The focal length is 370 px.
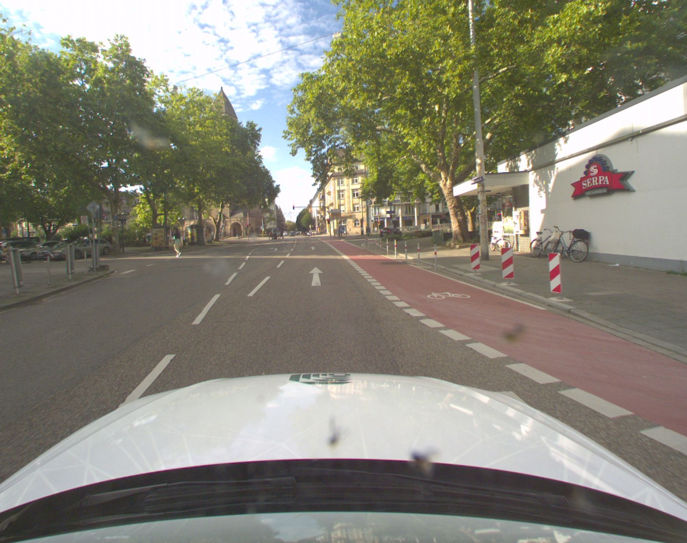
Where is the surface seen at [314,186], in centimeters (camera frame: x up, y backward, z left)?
(648, -2815, 237)

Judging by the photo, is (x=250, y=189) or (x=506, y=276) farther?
(x=250, y=189)

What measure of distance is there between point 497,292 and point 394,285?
2.43 m

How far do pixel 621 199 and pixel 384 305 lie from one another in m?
8.40

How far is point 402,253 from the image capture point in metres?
21.4

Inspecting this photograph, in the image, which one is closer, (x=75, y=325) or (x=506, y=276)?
(x=75, y=325)

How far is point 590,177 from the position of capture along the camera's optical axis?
12.2 metres

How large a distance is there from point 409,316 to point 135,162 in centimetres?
2926

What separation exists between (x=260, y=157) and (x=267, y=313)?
61.1 m

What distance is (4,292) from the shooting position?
963 centimetres

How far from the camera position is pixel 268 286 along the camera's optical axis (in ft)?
32.3

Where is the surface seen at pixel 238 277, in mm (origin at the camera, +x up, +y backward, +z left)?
(-155, -12001, 3455)

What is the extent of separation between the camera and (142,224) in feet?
175

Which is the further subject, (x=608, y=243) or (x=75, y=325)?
(x=608, y=243)

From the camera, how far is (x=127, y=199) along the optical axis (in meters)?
40.8

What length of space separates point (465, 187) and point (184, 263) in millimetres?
14459

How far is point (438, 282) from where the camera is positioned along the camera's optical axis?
34.5 feet

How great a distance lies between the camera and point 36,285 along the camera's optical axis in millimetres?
10819

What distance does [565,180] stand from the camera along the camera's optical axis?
13768 mm

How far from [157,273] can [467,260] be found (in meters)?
11.1

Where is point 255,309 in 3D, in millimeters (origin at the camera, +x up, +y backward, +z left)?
(-694, -7175, 1727)

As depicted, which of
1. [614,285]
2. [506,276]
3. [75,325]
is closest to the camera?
[75,325]

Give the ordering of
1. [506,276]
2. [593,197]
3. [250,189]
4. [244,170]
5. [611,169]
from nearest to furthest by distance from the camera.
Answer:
[506,276]
[611,169]
[593,197]
[244,170]
[250,189]
